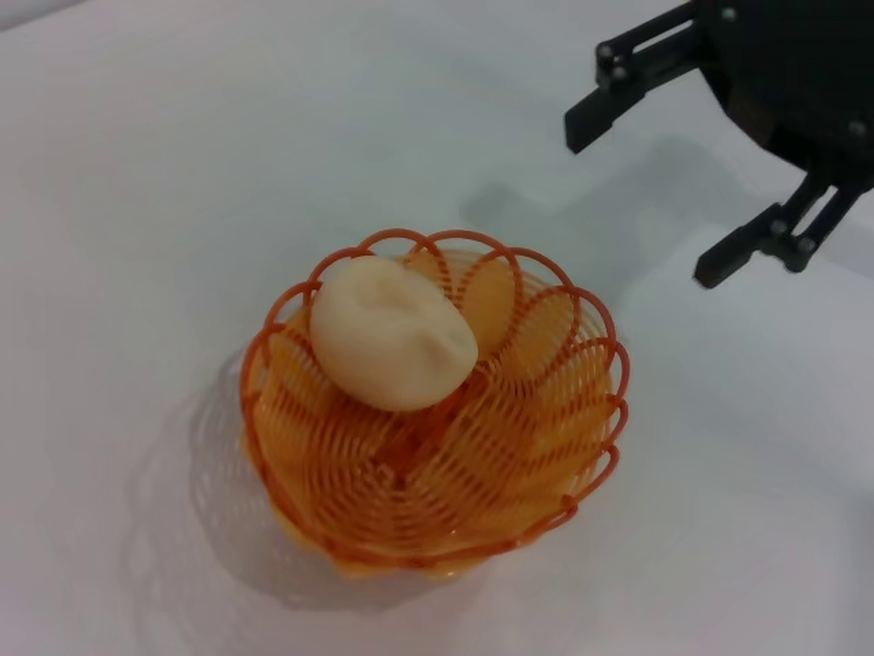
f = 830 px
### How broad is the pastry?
67 millimeters

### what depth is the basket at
342 millimeters

